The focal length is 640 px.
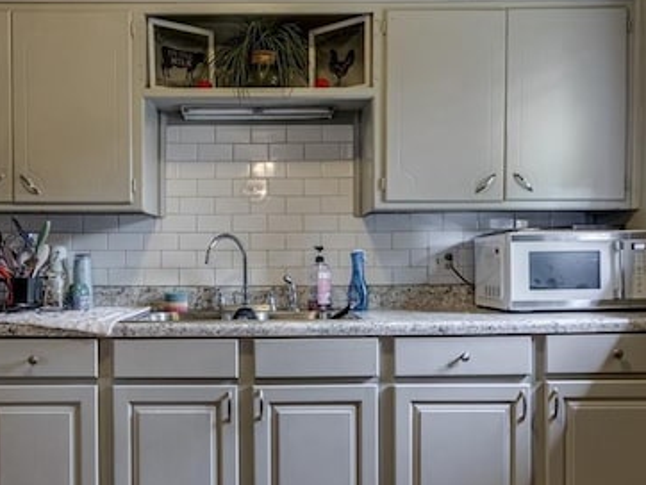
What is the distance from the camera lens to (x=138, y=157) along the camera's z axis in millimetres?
2460

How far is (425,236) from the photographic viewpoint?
2885 millimetres

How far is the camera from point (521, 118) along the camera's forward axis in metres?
2.60

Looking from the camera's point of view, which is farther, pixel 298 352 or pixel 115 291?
pixel 115 291

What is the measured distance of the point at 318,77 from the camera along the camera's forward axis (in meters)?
2.68

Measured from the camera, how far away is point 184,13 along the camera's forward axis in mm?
2487

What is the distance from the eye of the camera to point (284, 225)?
2834 millimetres

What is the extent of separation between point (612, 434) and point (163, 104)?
207 cm

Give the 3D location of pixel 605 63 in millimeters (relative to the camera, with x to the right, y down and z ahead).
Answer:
(1086, -693, 2638)

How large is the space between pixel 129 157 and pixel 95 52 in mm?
425

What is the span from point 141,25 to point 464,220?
1.58m

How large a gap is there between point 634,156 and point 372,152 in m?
1.01

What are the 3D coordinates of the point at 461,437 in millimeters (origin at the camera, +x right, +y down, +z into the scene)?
(466, 670, 2231)

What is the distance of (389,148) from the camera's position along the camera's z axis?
2554 mm

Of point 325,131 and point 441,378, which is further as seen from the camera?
point 325,131

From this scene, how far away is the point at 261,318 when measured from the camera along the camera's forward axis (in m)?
2.67

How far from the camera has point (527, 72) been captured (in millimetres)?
2605

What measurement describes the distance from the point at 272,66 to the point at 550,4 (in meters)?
1.10

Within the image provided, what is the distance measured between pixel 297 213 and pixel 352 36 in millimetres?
768

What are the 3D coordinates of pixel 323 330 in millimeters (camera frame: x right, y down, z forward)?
(-2, 301, 2181)
